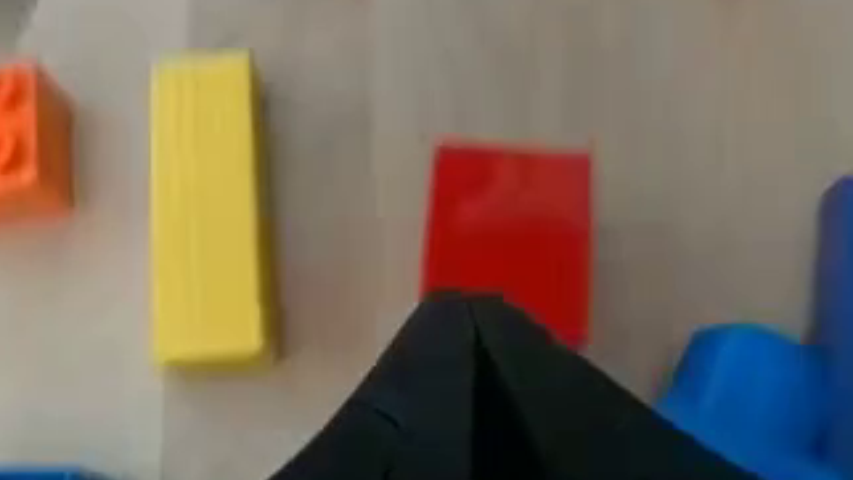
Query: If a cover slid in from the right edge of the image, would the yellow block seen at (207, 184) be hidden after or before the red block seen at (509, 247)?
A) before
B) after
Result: B
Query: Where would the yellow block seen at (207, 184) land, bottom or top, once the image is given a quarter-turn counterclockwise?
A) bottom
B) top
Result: A
